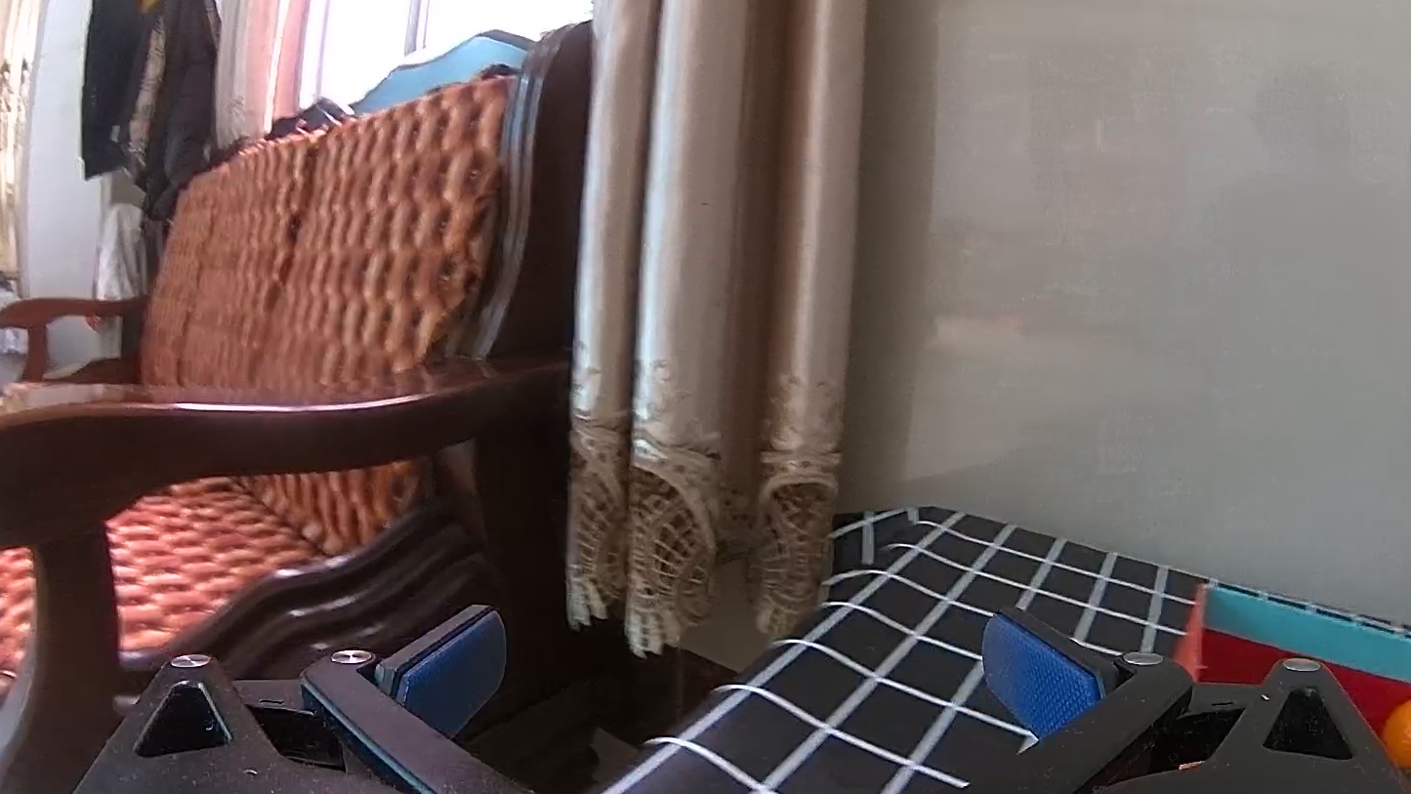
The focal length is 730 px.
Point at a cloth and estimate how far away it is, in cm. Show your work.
Location: (717, 263)
Opposite edges: (584, 197), (855, 213)
Apparent span = √((855 - 584)² + (213 - 197)²) = 271 px
True span ≈ 20.1 cm
Distance = focal length × true span / apparent span = 730 × 20.1 / 271 = 54.1 cm
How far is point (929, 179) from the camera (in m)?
0.55
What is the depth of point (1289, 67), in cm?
36.6
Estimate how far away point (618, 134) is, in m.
0.49
